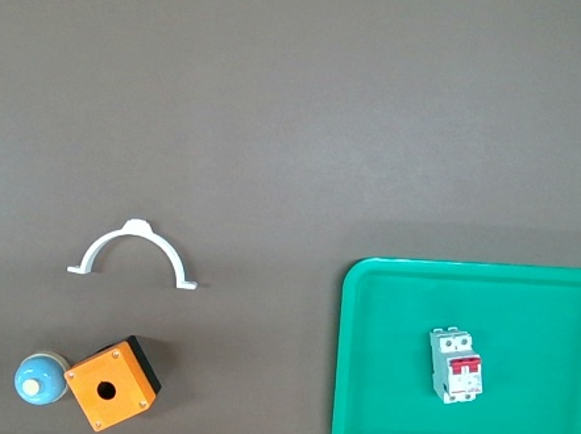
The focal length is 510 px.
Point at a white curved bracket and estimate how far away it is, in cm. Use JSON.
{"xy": [135, 226], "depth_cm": 59.2}
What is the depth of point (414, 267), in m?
0.577
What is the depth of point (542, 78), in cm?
55.9
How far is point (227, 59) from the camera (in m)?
0.570
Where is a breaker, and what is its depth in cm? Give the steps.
Position in the image: (456, 364)
Edges: (433, 366), (480, 362)
Span in pixels = √((480 − 433)² + (366 − 362)²) = 47 px
True span ≈ 5.4 cm
Depth = focal length × true span / span in pixels = 510 × 5.4 / 47 = 58.6 cm
